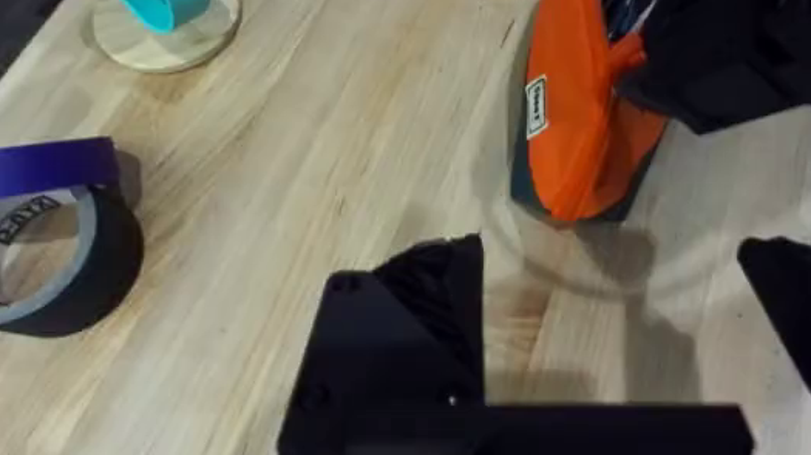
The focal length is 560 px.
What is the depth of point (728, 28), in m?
0.19
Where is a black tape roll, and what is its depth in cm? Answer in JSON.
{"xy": [76, 299], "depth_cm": 30.6}
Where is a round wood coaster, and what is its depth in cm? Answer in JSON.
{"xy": [152, 53], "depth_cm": 39.1}
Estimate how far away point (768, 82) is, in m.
0.19
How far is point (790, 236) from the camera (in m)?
0.36
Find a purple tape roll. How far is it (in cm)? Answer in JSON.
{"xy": [37, 168], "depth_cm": 28.6}
